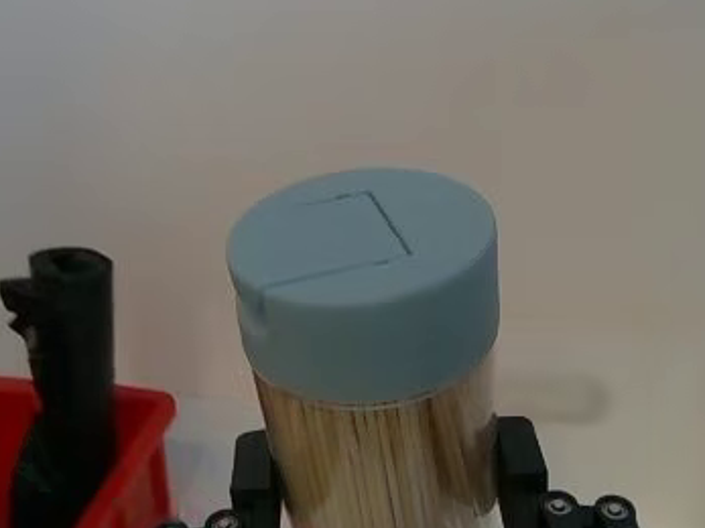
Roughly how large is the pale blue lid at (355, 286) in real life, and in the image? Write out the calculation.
Physical size: about 4.2 cm
Edge pixels: (236, 293), (495, 278)
Size in pixels = sqrt((495 - 236)^2 + (293 - 278)^2) = 259 px
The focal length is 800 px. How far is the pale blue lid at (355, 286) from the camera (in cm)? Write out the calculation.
Depth = focal length * physical size / size in pixels = 800 * 4.2 / 259 = 13.0 cm
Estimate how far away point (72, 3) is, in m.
0.474
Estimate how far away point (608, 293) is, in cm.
48.9
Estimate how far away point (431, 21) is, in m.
0.443
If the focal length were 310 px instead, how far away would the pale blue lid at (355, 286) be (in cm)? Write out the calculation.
Depth = focal length * physical size / size in pixels = 310 * 4.2 / 259 = 5.0 cm
